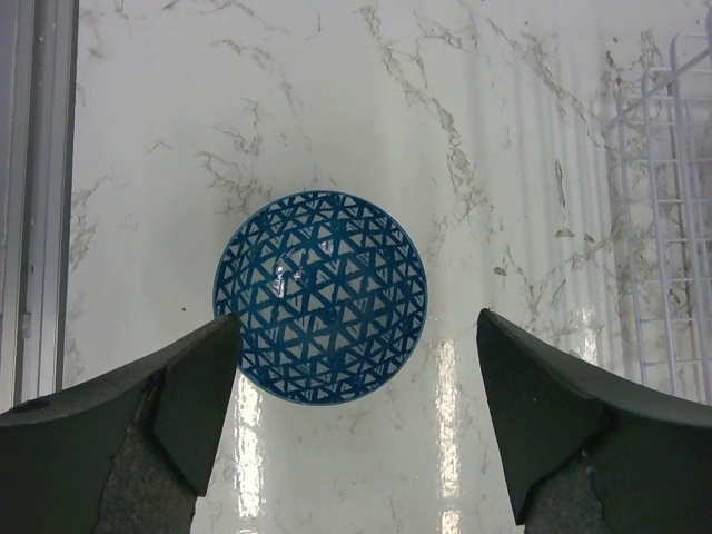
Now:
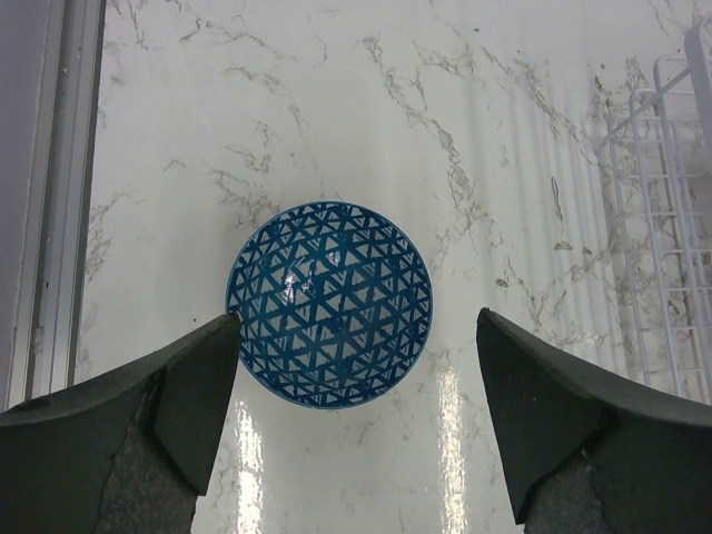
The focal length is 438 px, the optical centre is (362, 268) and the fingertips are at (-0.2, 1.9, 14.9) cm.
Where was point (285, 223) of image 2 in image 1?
[275, 213]
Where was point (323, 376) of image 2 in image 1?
[314, 369]
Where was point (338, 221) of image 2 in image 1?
[331, 211]
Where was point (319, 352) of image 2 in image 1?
[311, 343]
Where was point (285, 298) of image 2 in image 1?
[276, 288]
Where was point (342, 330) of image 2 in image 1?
[335, 321]
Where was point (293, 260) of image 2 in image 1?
[284, 250]
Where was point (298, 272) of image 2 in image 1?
[290, 261]
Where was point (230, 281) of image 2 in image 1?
[217, 276]
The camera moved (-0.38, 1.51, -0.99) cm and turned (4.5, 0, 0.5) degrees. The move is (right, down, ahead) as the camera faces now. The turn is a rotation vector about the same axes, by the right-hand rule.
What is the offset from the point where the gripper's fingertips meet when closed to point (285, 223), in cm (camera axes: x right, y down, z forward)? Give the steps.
Match in image 1: (275, 213)
Lens distortion: small
Corrected for the turn = (275, 213) rotated by (-4.5, 0, -0.5) degrees = (275, 248)
Parallax in y = 248 - 223 = 25 px
Pixels from centre = 248 - 268 = -20 px
Depth = (focal length * move down - pixels from centre * move ahead) / parallax = (438 * 1.51 - (-20) * (-0.99)) / 25 = (661.38 - 19.8) / 25 = 641.58 / 25 = 25.7 cm
Right of the camera = (x - centre x) * depth / focal length = (285 - 362) * 25.7 / 438 = -4.5 cm
Down from the camera = (y - centre y) * depth / focal length = (223 - 268) * 25.7 / 438 = -2.6 cm
From the fingertips = (right, down, depth) - fingertips = (-4.5, -2.6, 25.7) - (-0.2, 1.9, 14.9) = (-4.3, -4.5, 10.8) cm
Is that point where the fingertips would close? no
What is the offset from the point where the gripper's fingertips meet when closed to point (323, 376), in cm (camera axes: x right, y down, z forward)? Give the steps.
Match in image 1: (314, 369)
Lens distortion: small
Corrected for the turn = (314, 369) rotated by (-4.5, 0, -0.5) degrees = (314, 406)
Parallax in y = 406 - 376 = 30 px
Pixels from centre = 406 - 268 = 138 px
Depth = (focal length * move down - pixels from centre * move ahead) / parallax = (438 * 1.51 - 138 * (-0.99)) / 30 = (661.38 - (-136.62)) / 30 = 798 / 30 = 26.6 cm
Right of the camera = (x - centre x) * depth / focal length = (323 - 362) * 26.6 / 438 = -2.4 cm
Down from the camera = (y - centre y) * depth / focal length = (376 - 268) * 26.6 / 438 = 6.6 cm
From the fingertips = (right, down, depth) - fingertips = (-2.4, 6.6, 26.6) - (-0.2, 1.9, 14.9) = (-2.2, 4.7, 11.7) cm
Is that point where the fingertips would close? no
